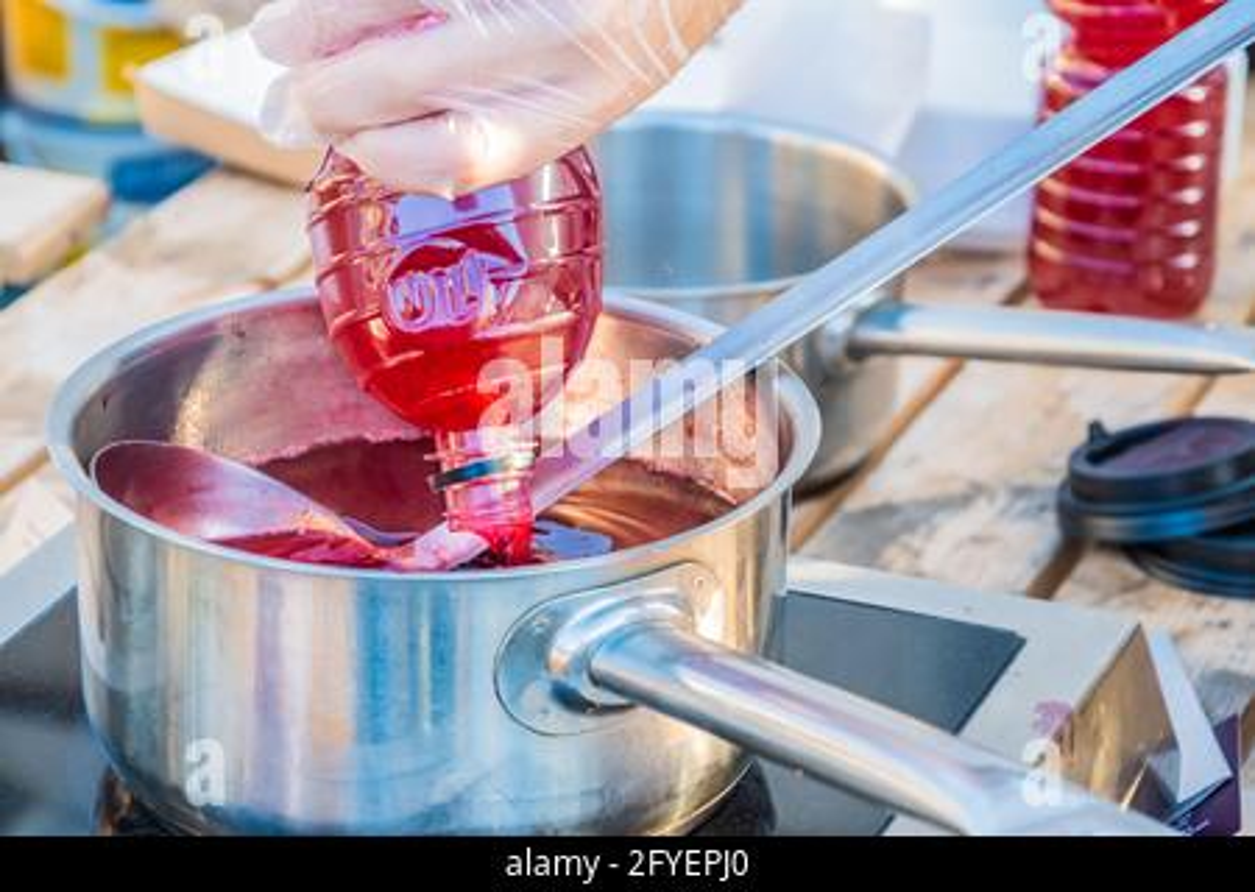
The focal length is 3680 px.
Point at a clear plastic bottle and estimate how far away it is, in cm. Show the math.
Location: (464, 319)
Edges: (439, 199), (517, 561)
Size in the image = √((517 − 439)² + (561 − 199)²) = 370 px
Actual size ≈ 9.6 cm
Distance = focal length × actual size / size in the image = 3680 × 9.6 / 370 = 95.5 cm
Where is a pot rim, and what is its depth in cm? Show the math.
Location: (277, 299)
Edges: (48, 433), (812, 455)
Size in the image = √((812 − 48)² + (455 − 433)²) = 764 px
Actual size ≈ 20.0 cm
Distance = focal length × actual size / size in the image = 3680 × 20.0 / 764 = 96.3 cm
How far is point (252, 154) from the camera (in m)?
1.446
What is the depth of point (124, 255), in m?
1.371
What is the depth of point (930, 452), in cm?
124.2
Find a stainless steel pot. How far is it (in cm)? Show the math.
Location: (461, 645)
Edges: (85, 544), (1147, 829)
Size in the image = √((1147 − 85)² + (829 − 544)²) = 1100 px
Actual size ≈ 26.9 cm
Distance = focal length × actual size / size in the image = 3680 × 26.9 / 1100 = 90.0 cm
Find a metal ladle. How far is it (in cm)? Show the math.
Location: (255, 508)
Edges: (93, 464), (469, 558)
Size in the image = √((469 − 93)² + (558 − 464)²) = 388 px
Actual size ≈ 10.6 cm
Distance = focal length × actual size / size in the image = 3680 × 10.6 / 388 = 100.5 cm
